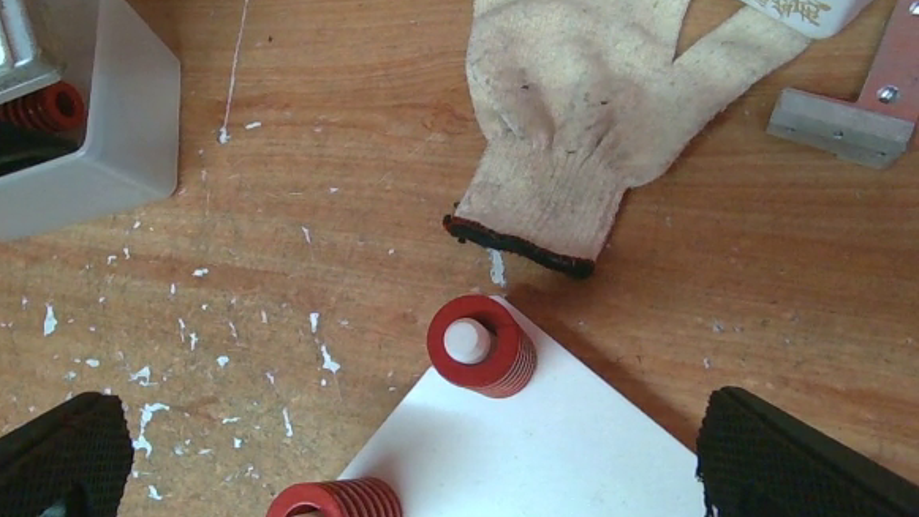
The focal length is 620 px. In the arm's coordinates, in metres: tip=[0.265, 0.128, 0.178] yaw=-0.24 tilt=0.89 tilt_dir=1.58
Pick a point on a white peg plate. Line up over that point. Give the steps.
White peg plate: pixel (571, 497)
Going straight down, the gripper lands at: (540, 438)
Offset right in the image ≈ 0.009 m
Offset up in the image ≈ -0.020 m
Image right, in the arm's axes = (cos(yaw), sin(yaw)) = (cos(-0.24), sin(-0.24)) = (0.971, -0.238)
Image up, in the arm's axes = (-sin(yaw), cos(yaw)) = (0.238, 0.971)
Move = offset right × image right + offset up × image up = 0.009 × (0.971, -0.238) + (-0.020) × (0.238, 0.971) = (0.004, -0.022) m
Goal = tip + move = (0.265, 0.128) + (0.004, -0.022) = (0.269, 0.106) m
Length of the move = √(0.004² + (-0.022)²) = 0.022 m
Already lined up (within 0.02 m)? 0.022 ≥ 0.02, so no
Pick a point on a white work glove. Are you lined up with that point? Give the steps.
White work glove: pixel (603, 68)
Going straight down, the gripper lands at: (540, 438)
Offset right in the image ≈ 0.040 m
Offset up in the image ≈ 0.156 m
Image right, in the arm's axes = (cos(yaw), sin(yaw)) = (cos(-0.24), sin(-0.24)) = (0.971, -0.238)
Image up, in the arm's axes = (-sin(yaw), cos(yaw)) = (0.238, 0.971)
Move = offset right × image right + offset up × image up = 0.040 × (0.971, -0.238) + 0.156 × (0.238, 0.971) = (0.076, 0.142) m
Goal = tip + move = (0.265, 0.128) + (0.076, 0.142) = (0.341, 0.270) m
Length of the move = √(0.076² + 0.142²) = 0.161 m
Lined up (within 0.02 m)? 0.161 ≥ 0.02, so no
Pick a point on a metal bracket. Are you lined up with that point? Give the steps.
Metal bracket: pixel (856, 116)
Going straight down, the gripper lands at: (540, 438)
Offset right in the image ≈ 0.125 m
Offset up in the image ≈ 0.110 m
Image right, in the arm's axes = (cos(yaw), sin(yaw)) = (cos(-0.24), sin(-0.24)) = (0.971, -0.238)
Image up, in the arm's axes = (-sin(yaw), cos(yaw)) = (0.238, 0.971)
Move = offset right × image right + offset up × image up = 0.125 × (0.971, -0.238) + 0.110 × (0.238, 0.971) = (0.148, 0.077) m
Goal = tip + move = (0.265, 0.128) + (0.148, 0.077) = (0.413, 0.205) m
Length of the move = √(0.148² + 0.077²) = 0.167 m
Lined up (within 0.02 m)? 0.167 ≥ 0.02, so no
